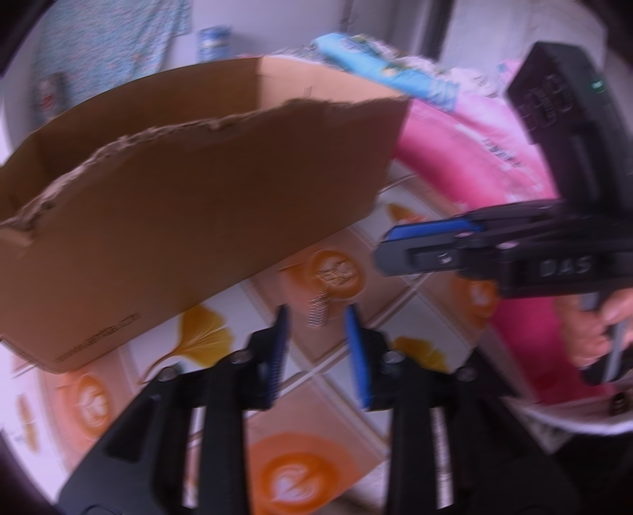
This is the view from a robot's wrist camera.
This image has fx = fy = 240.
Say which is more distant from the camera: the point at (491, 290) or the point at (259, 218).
the point at (491, 290)
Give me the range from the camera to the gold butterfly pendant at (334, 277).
170 mm
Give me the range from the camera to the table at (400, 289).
171 mm
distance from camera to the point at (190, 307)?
138 mm
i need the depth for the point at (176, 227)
92 mm
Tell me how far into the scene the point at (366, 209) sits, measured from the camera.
210 mm
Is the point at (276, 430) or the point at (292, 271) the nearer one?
the point at (276, 430)
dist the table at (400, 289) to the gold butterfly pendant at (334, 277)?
50 mm
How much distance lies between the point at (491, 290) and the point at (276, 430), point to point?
207 mm
